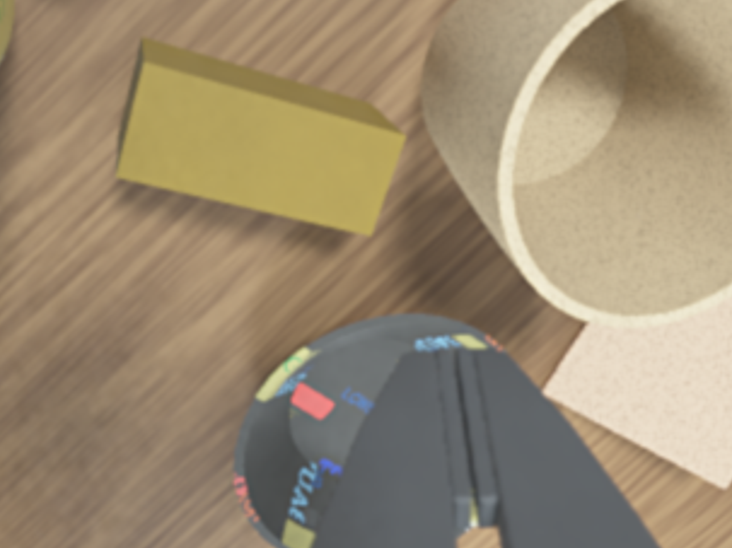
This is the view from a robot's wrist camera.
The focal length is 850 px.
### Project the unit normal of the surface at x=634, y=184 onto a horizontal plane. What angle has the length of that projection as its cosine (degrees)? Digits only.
7

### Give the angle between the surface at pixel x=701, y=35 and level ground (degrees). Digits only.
84

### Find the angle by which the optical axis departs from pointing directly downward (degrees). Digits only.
29

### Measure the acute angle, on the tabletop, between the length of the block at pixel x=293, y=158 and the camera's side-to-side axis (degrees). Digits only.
19

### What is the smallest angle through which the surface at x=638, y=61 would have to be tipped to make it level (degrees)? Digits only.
81

